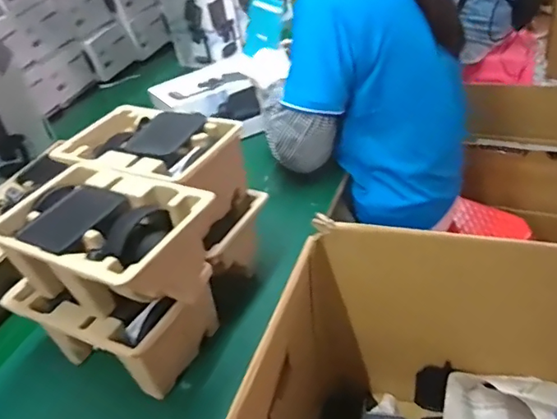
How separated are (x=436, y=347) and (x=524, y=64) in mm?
1271

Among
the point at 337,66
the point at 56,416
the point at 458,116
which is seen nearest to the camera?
the point at 56,416

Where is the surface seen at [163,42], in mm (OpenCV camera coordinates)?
(-354, -515, 1611)

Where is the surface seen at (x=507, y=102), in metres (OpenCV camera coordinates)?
(0.695, -0.326, 1.529)

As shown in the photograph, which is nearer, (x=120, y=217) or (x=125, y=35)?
(x=120, y=217)

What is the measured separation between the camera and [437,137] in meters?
0.903

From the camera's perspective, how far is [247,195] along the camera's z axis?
743mm

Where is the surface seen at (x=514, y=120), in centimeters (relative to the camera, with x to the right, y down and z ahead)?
(72.1, -27.2, 153.4)

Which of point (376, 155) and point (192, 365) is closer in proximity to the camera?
point (192, 365)

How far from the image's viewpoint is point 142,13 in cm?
156.0

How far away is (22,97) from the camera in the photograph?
40.46 inches

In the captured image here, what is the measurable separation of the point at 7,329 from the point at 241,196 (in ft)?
1.296

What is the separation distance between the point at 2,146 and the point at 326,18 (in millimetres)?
683

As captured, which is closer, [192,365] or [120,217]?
[120,217]

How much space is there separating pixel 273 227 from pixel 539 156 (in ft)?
2.379

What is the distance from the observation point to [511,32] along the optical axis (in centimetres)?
164.5

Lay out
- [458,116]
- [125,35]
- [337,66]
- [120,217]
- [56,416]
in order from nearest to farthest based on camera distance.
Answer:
[120,217]
[56,416]
[337,66]
[458,116]
[125,35]

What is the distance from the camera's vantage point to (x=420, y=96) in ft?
2.828

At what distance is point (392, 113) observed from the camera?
876 millimetres

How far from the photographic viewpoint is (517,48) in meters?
1.710

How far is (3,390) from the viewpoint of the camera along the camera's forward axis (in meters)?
0.693

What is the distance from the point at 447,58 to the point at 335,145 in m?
0.242

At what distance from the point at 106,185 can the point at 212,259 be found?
0.514 feet
